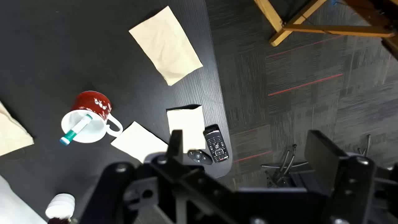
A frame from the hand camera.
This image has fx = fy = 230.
What's the depth to the wooden easel near (336, 29)?
roughly 116.8 cm
How much jaw opening does the black remote near (217, 143) require?
roughly 5.8 cm
I want to know how far the black remote near (217, 143) is from the slanted sheet near (140, 141).
roughly 24.3 cm
Estimate the distance between the camera and the green marker near (81, 124).
roughly 54.3 cm
